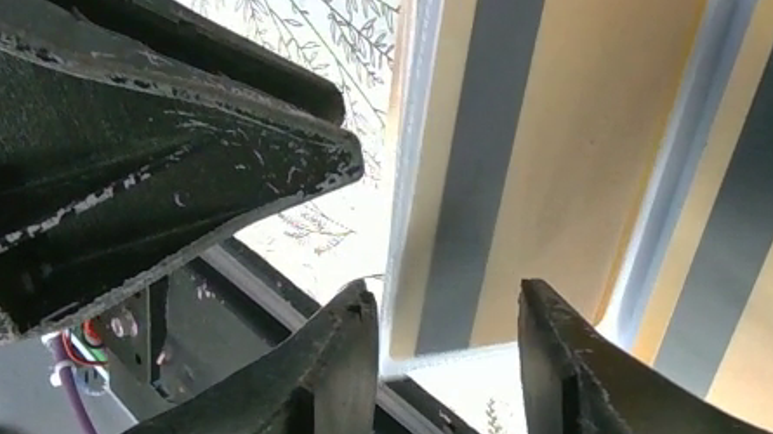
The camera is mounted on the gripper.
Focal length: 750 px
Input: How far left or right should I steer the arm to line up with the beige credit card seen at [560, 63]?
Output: right by 2.0 centimeters
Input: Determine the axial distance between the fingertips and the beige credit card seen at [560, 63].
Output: approximately 2.3 centimeters
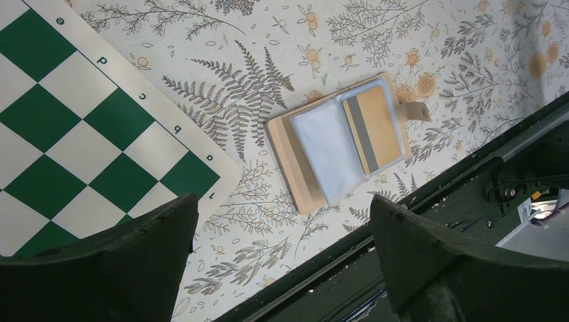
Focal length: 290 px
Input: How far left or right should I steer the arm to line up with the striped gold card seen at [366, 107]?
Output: right by 8.8 centimeters
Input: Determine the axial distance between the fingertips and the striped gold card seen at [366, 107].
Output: approximately 16.2 centimeters
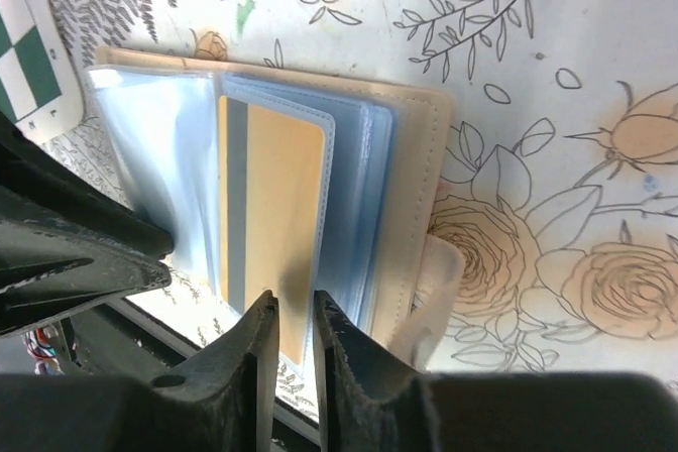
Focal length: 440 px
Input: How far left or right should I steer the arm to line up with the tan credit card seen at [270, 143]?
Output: left by 0.8 centimeters
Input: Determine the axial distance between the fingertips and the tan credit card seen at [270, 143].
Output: approximately 3.6 centimeters
